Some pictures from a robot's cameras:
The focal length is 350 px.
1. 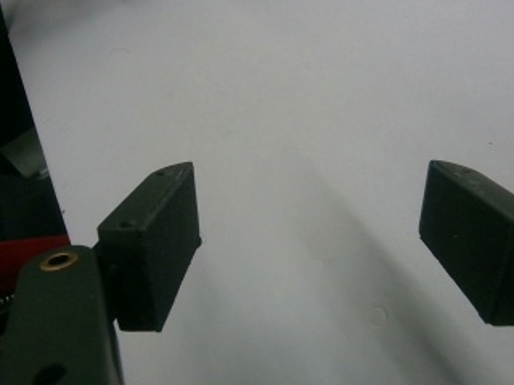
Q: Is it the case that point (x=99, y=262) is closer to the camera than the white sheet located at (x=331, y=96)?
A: yes
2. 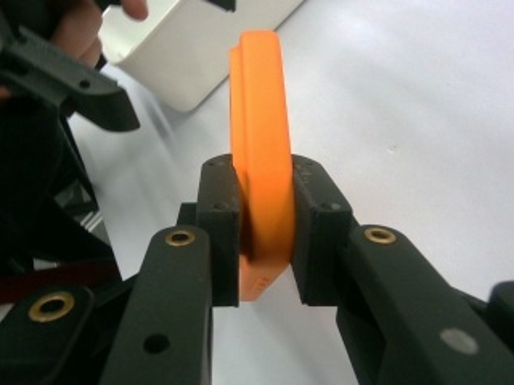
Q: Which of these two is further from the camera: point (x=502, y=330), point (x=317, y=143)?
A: point (x=317, y=143)
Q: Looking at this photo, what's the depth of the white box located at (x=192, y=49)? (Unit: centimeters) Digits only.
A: 30.3
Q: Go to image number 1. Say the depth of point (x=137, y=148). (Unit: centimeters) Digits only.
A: 21.5
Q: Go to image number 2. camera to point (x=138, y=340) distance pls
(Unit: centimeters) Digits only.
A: 4.7
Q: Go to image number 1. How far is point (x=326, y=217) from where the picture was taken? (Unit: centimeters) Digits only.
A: 15.0
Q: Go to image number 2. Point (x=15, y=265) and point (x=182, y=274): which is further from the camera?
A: point (x=15, y=265)
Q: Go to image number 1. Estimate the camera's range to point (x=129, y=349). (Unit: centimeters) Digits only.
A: 14.8
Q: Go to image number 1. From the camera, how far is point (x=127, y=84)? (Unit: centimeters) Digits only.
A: 25.4
